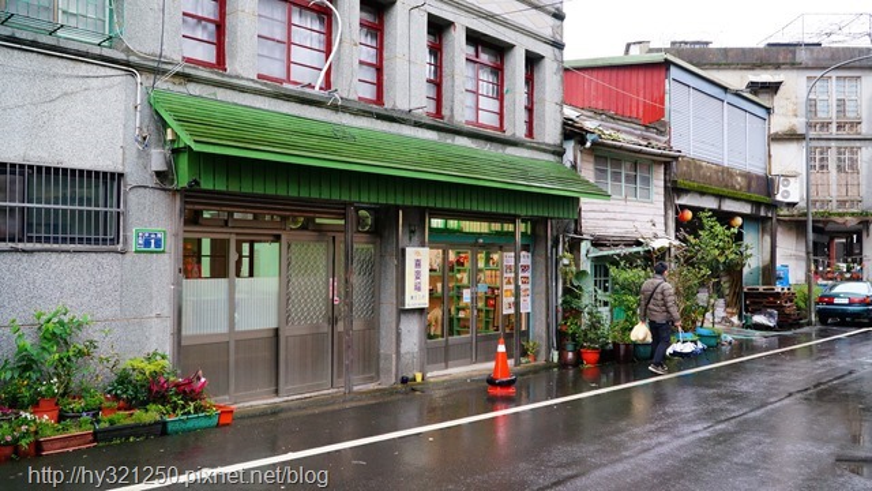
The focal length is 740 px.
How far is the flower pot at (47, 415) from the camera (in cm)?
803.9
